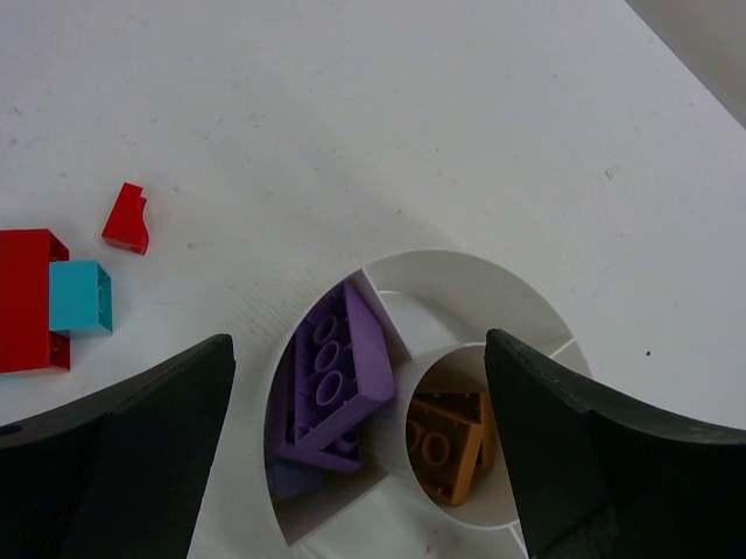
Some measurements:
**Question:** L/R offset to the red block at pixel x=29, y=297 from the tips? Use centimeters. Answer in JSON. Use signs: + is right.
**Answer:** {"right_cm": -14.5}

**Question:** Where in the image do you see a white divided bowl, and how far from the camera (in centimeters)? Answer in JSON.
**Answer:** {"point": [466, 274], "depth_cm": 21.4}

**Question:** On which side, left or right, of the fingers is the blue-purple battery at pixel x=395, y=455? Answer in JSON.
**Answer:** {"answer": null}

